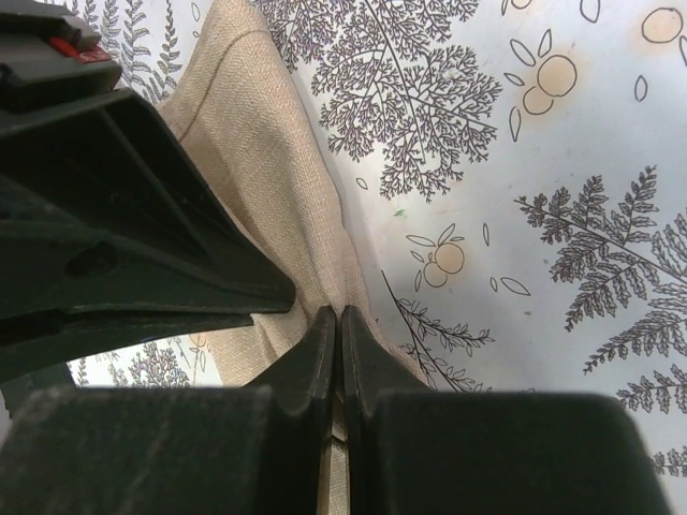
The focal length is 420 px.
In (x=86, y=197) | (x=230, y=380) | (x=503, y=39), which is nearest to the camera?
(x=86, y=197)

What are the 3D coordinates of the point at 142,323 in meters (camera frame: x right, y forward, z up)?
(-0.049, 0.102, -0.015)

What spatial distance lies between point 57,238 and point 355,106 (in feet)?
0.36

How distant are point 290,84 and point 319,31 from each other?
0.84 inches

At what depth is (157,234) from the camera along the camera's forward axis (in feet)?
0.35

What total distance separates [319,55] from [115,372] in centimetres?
22.0

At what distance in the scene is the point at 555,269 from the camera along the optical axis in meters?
0.12

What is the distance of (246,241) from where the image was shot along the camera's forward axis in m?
0.14

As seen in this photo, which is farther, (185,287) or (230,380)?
(230,380)

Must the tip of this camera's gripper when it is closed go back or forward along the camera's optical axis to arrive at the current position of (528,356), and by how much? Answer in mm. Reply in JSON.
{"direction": "back", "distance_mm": 21}

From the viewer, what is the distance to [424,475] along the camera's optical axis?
0.03 m

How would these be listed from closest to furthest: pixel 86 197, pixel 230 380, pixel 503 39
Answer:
pixel 86 197 < pixel 503 39 < pixel 230 380

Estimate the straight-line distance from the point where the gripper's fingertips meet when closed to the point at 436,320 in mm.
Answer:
33

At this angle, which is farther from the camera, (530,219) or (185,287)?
(530,219)

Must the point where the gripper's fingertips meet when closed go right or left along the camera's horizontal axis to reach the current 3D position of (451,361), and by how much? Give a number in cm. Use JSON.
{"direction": "right", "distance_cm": 3.7}

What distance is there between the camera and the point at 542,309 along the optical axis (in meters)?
0.12

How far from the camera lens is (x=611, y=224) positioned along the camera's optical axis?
0.369 feet

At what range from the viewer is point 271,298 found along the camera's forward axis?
133 millimetres

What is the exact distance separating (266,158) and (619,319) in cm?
12.5

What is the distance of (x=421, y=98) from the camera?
0.14m

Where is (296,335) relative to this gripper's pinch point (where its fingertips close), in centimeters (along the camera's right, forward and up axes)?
(-1.6, 1.0, -0.8)

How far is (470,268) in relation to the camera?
0.440ft

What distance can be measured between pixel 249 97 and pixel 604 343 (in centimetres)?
14.2

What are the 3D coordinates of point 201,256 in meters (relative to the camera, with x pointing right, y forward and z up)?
(-0.039, 0.115, 0.001)

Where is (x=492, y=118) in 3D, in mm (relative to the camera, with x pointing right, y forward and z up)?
(44, 125, 43)

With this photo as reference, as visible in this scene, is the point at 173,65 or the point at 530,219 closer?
the point at 530,219

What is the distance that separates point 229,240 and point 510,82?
9.7 centimetres
